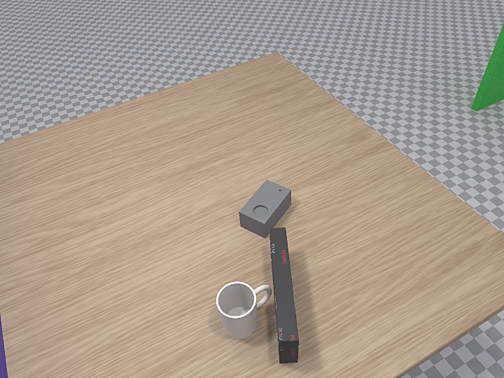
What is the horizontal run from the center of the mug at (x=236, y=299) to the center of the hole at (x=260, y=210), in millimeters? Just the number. 236
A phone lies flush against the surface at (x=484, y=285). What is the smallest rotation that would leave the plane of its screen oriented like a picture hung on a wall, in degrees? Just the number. 90
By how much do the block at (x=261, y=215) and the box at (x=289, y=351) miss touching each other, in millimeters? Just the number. 45
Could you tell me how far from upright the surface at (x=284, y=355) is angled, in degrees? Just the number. 0
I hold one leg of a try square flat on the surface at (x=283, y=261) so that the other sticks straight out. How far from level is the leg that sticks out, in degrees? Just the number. 90
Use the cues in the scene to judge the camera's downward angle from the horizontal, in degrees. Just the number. 46
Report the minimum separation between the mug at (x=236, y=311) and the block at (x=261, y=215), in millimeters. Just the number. 153
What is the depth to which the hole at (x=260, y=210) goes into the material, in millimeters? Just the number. 6
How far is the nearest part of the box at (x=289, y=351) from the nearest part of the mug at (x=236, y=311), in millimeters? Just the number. 4
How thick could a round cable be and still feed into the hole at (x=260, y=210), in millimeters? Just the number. 33
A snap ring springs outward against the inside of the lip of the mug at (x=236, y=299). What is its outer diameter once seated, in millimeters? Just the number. 63
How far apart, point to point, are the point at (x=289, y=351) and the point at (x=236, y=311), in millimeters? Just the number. 145
